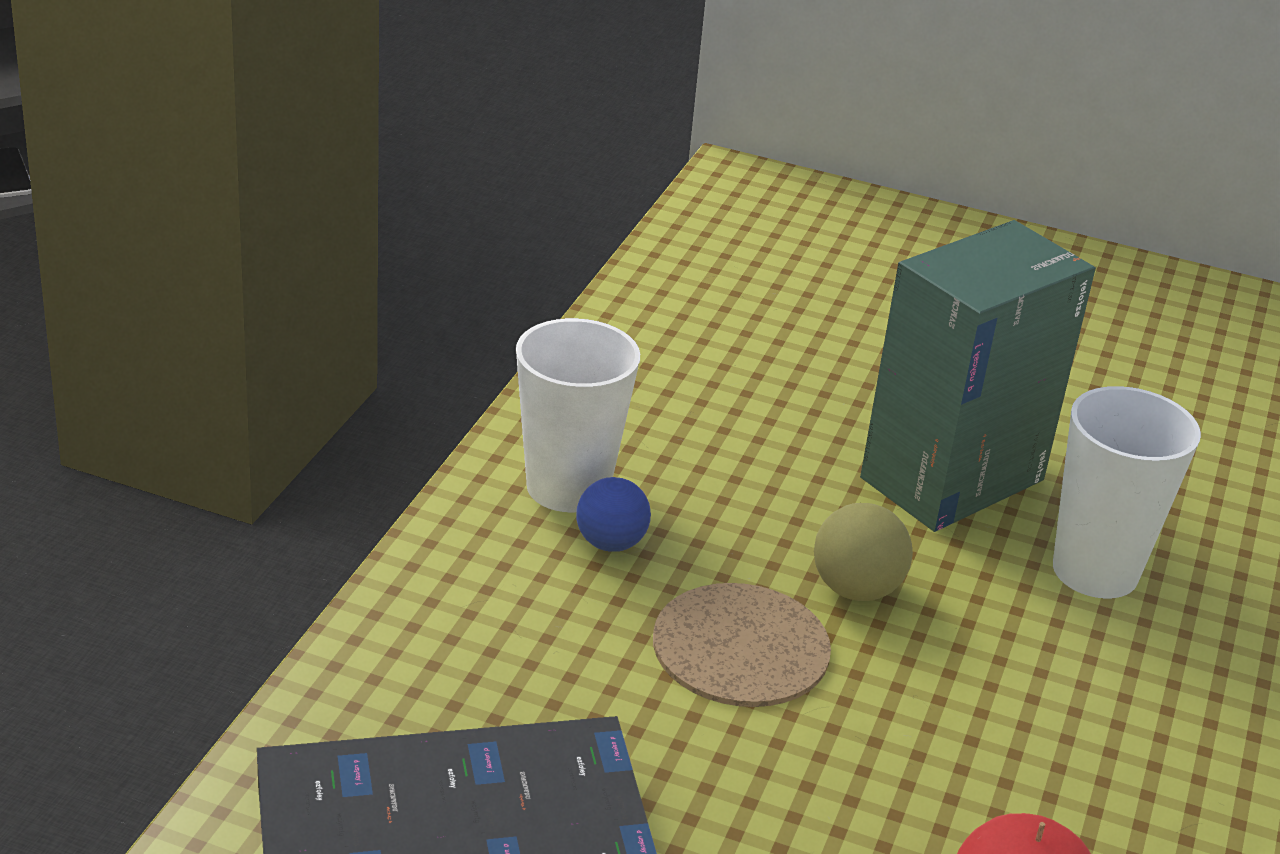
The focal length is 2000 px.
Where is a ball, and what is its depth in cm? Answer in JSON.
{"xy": [613, 514], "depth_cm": 112.4}
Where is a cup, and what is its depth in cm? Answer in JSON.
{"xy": [573, 413], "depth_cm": 112.8}
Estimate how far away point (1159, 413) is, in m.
1.14
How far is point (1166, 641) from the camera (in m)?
1.12
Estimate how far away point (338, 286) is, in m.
2.47
